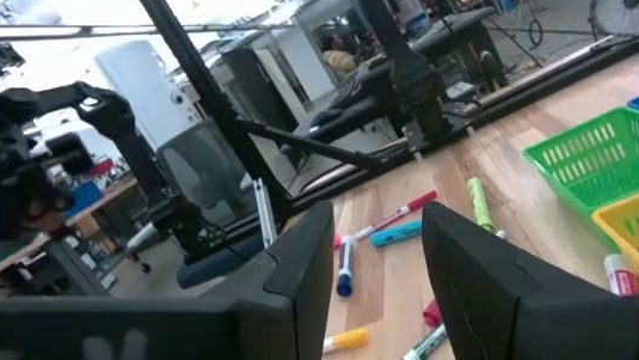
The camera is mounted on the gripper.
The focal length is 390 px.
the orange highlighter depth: 15 in
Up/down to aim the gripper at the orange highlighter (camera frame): Down
